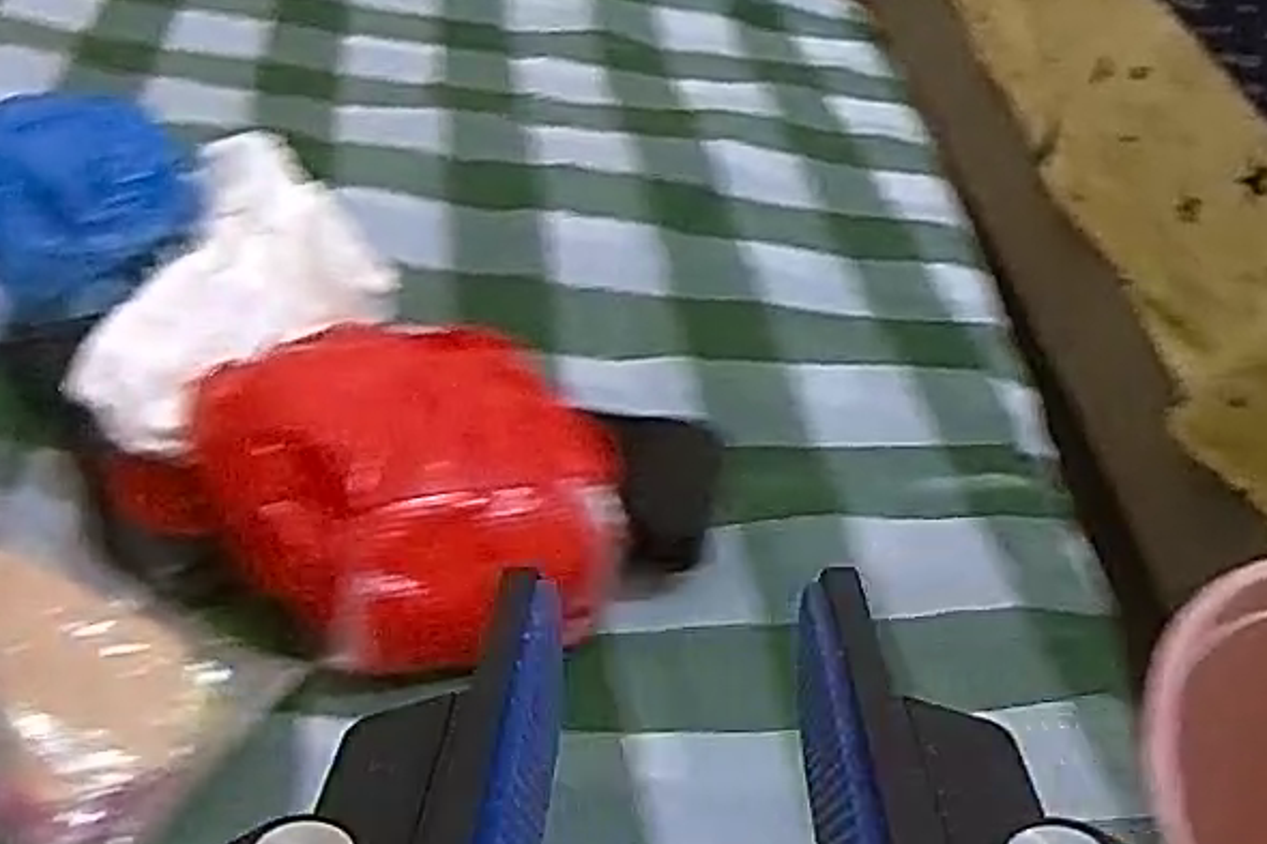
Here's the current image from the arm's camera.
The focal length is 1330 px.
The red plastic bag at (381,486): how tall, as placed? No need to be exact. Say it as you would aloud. Three centimetres
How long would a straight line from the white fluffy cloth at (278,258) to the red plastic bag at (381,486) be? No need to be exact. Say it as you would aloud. Eight centimetres
